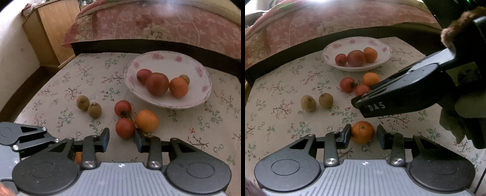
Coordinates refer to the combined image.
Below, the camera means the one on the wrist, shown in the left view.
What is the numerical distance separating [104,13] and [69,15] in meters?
0.579

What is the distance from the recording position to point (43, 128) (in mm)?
132

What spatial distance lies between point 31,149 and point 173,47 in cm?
35.7

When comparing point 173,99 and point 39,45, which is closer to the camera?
point 173,99

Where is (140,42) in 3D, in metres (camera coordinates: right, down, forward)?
(0.055, -0.179, 0.287)

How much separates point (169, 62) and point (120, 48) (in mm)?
169

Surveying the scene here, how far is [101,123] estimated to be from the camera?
7.59 inches

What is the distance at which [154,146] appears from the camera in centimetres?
7.9

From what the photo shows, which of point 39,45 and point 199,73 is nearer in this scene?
point 199,73

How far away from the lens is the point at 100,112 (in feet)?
0.641

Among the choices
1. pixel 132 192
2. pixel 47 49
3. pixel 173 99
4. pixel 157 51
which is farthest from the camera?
pixel 47 49

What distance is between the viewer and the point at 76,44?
0.389m

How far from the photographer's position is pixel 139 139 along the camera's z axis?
4.15 inches

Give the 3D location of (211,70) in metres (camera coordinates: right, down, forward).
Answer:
(0.240, -0.090, 0.219)

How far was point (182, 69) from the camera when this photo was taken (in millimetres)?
228

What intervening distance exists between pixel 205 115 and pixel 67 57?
89.7 centimetres

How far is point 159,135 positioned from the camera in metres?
0.159
